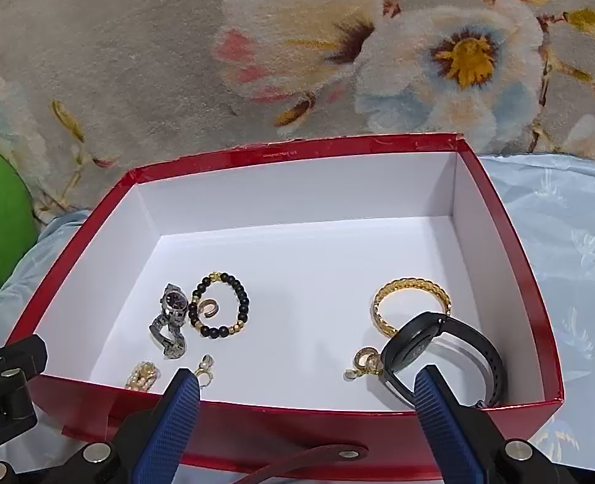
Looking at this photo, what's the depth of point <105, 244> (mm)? 323
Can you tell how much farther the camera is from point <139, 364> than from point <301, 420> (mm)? 133
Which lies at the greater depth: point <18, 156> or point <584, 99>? point <18, 156>
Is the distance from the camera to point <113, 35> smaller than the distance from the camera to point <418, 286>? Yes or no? No
